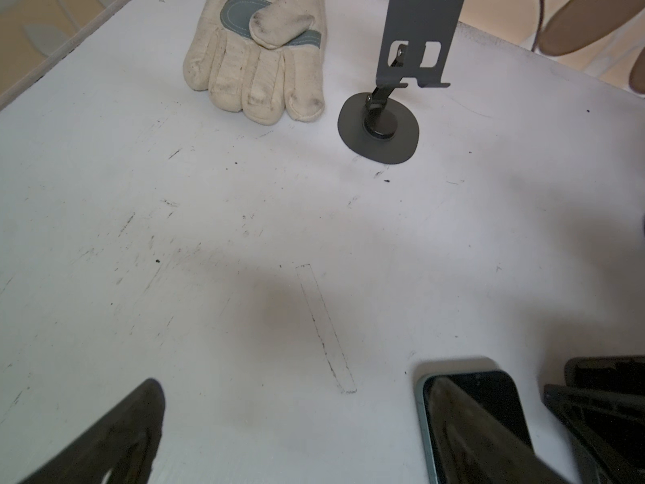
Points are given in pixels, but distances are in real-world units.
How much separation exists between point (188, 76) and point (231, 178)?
0.105 metres

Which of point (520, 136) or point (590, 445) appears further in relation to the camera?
point (520, 136)

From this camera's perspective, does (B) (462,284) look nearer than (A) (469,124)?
Yes

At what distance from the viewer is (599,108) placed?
35.6cm

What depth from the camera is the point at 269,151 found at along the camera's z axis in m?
0.241

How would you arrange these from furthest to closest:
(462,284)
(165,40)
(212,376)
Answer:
(165,40), (462,284), (212,376)

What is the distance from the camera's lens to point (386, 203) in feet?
0.807

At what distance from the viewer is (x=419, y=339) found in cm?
20.8

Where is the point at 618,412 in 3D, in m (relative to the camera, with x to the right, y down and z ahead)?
(0.170, 0.092, 0.174)

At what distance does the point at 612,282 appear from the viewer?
0.262 m

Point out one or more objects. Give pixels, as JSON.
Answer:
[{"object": "teal-edged phone", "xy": [473, 389]}]

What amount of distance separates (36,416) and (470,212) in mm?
346

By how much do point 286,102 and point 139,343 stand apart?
21.9cm

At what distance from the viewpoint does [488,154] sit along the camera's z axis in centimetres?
29.2

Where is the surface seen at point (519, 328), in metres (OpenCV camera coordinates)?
(0.153, 0.064, 0.228)

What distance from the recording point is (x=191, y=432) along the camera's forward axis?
158 millimetres

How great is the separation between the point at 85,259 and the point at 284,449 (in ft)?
0.597

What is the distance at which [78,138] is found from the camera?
20.8 centimetres
